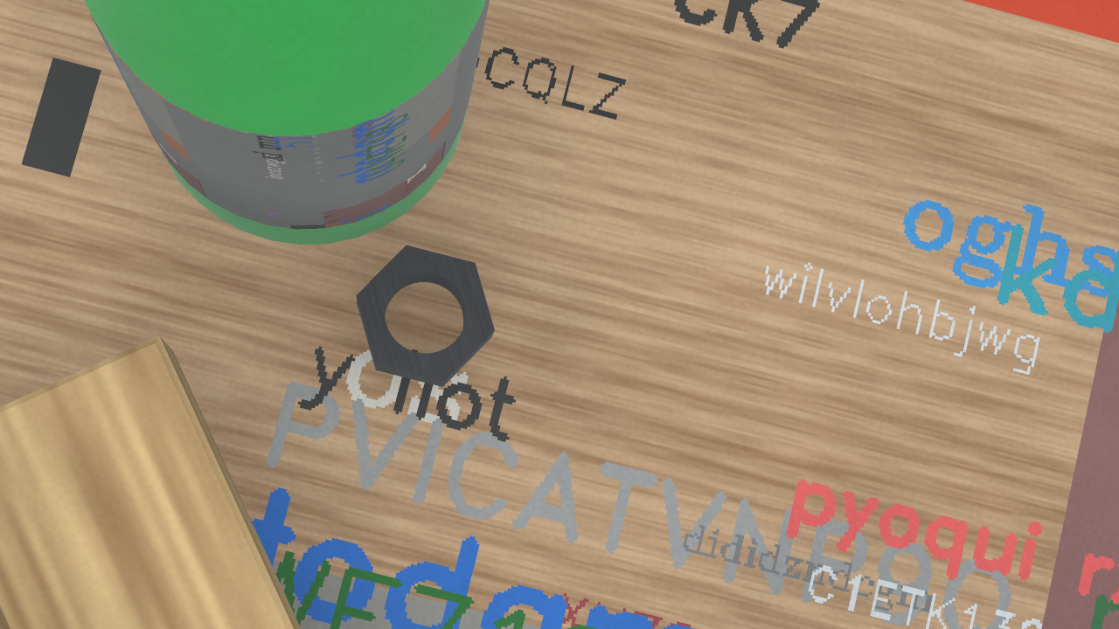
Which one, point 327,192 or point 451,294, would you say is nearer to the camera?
point 327,192

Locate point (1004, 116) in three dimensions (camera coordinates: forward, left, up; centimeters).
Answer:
(33.0, -7.4, 3.3)

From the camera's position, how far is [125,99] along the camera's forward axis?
31.7 cm

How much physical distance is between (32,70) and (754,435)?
0.130 m

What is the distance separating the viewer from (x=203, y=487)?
0.945 ft

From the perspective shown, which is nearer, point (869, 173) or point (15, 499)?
point (15, 499)

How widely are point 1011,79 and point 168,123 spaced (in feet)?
0.488

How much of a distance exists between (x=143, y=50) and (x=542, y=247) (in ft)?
0.359

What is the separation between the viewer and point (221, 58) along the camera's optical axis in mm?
217

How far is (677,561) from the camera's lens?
0.315m

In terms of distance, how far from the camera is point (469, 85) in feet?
0.914

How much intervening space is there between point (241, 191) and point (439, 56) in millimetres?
58

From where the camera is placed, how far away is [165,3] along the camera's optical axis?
213mm

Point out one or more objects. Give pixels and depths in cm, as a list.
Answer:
- nut [432,272]: 30.7 cm

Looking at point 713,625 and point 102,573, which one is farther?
point 713,625

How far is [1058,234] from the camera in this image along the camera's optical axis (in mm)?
328

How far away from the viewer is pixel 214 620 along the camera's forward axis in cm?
28.6

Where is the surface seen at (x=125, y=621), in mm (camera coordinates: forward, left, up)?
(285, 63, -44)
